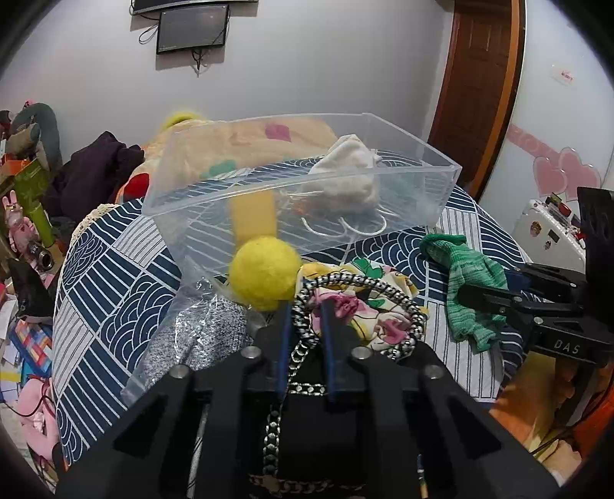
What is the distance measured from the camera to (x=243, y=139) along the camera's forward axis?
251mm

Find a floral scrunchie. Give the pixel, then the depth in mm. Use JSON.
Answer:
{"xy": [384, 307], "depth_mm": 119}

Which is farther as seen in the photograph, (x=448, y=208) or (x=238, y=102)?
(x=238, y=102)

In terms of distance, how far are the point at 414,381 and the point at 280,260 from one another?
9.5 cm

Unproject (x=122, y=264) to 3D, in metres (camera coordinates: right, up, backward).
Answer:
(-0.173, -0.015, -0.170)

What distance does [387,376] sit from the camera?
6.3cm

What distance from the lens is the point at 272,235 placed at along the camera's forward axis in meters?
0.161

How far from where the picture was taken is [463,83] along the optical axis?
1.360 meters

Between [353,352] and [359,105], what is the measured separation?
6.374 feet

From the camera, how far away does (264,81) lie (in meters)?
1.208

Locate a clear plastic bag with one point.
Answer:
(200, 334)

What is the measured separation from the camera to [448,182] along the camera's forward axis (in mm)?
188

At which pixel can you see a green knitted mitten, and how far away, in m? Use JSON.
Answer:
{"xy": [471, 265], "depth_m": 0.148}

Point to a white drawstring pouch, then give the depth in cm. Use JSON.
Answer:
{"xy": [345, 180], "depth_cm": 14.7}

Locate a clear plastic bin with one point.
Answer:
(441, 169)

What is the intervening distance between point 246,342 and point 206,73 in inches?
59.99

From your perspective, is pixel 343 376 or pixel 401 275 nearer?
pixel 343 376

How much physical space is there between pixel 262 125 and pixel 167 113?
1334 mm

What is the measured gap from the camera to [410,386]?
0.061 m

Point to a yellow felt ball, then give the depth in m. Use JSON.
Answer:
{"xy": [265, 273], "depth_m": 0.130}

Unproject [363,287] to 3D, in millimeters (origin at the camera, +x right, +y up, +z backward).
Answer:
(31, -22, -128)

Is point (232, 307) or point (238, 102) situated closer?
point (232, 307)

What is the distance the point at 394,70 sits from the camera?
143.8 centimetres
